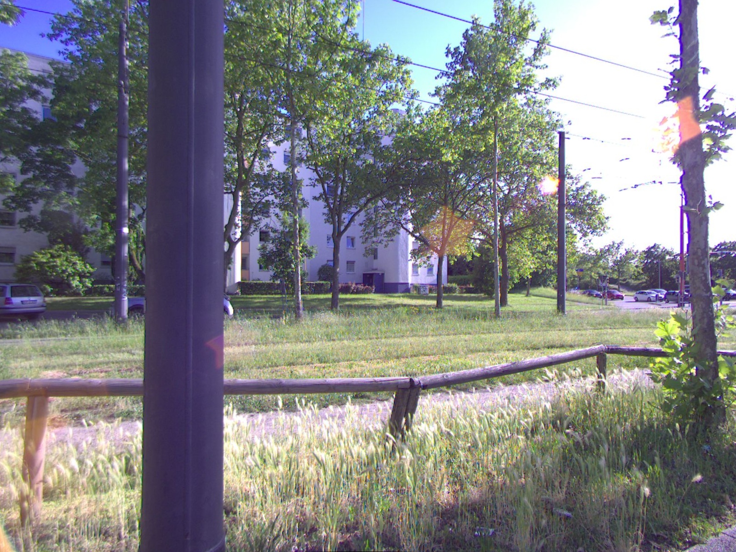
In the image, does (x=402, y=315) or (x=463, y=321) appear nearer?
(x=463, y=321)

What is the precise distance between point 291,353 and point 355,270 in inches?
1777

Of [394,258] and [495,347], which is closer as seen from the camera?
[495,347]

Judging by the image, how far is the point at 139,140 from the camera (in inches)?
70.6

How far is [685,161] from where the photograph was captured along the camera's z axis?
4.36 m

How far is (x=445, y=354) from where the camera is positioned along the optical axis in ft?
27.9

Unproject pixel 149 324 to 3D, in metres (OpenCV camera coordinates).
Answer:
(-5.12, 1.11, 10.58)

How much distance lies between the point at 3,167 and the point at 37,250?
25.6ft

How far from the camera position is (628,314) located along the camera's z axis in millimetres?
18902

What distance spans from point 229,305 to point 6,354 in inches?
340

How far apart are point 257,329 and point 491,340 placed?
5791 millimetres

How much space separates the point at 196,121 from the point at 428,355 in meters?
7.23

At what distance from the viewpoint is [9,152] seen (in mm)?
29294

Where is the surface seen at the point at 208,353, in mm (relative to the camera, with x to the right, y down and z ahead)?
(-2761, 1301, 7810)

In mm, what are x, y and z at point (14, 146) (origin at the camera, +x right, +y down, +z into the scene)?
(-22703, -7974, 28899)

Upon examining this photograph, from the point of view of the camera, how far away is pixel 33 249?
35.7m

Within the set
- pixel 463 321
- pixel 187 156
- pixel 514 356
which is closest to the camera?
pixel 187 156

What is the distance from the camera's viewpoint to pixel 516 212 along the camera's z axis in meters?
34.3

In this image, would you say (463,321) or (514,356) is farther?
(463,321)

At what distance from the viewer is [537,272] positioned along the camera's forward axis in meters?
66.8

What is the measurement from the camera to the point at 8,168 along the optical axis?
34735mm

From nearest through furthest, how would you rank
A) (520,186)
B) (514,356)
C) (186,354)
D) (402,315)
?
1. (186,354)
2. (514,356)
3. (402,315)
4. (520,186)

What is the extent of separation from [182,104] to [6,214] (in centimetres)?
4740
